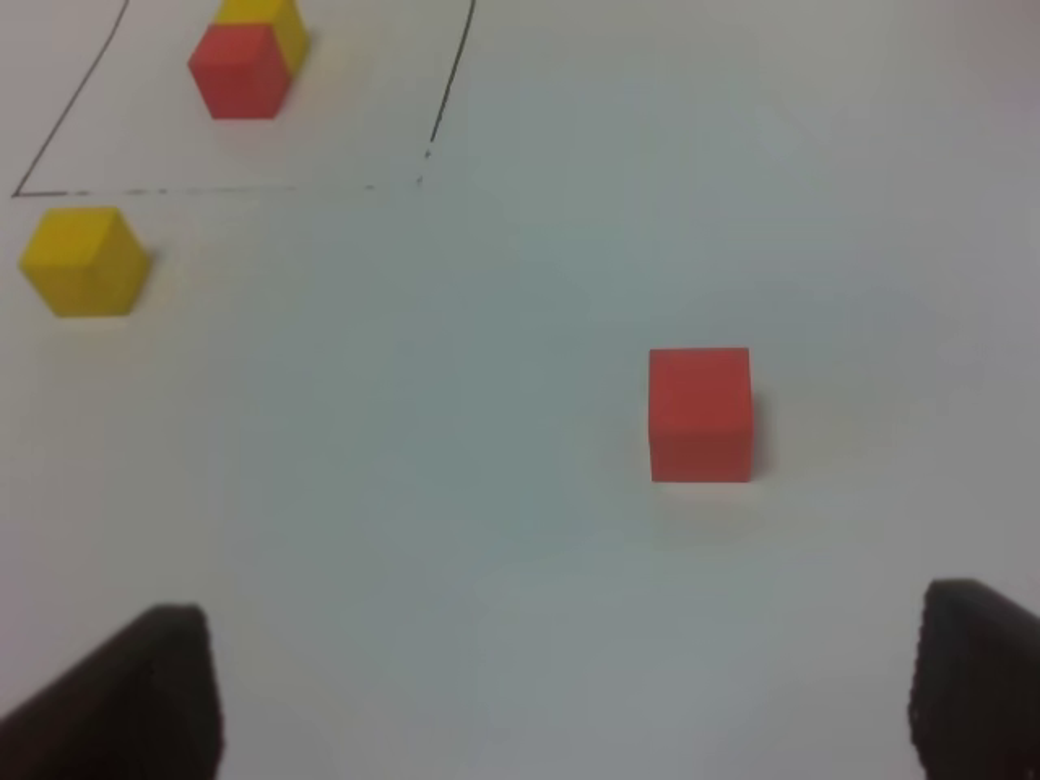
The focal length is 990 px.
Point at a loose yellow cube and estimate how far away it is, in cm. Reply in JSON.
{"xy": [86, 259], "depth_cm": 48.7}
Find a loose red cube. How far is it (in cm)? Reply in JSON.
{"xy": [702, 416], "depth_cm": 38.4}
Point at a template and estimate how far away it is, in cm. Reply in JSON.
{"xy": [345, 117], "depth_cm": 59.7}
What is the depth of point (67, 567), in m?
0.42
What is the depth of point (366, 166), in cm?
56.5
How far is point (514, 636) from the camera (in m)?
0.37
